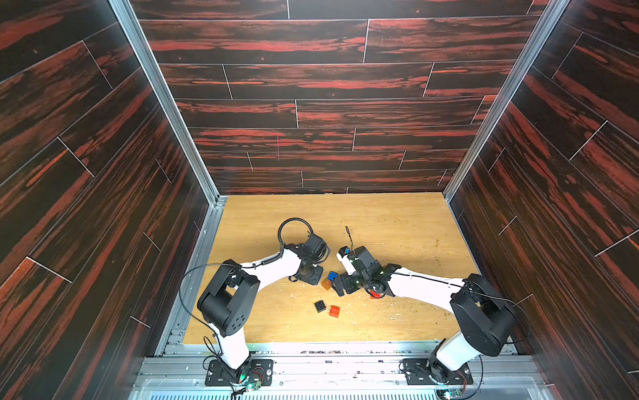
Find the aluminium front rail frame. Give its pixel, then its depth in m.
(304, 370), 0.769 m
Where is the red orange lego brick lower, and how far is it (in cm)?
(334, 311), 85.7 cm
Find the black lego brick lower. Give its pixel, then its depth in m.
(319, 305), 0.871 m
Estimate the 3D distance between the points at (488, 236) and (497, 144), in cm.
35.2
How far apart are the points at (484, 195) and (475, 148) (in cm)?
20.1
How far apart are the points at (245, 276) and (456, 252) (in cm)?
90.1
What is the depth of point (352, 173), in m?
1.144
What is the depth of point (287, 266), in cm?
66.2
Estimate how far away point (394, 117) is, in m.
0.928
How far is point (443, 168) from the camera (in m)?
1.132
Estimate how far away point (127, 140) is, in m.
0.708
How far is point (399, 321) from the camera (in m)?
0.856
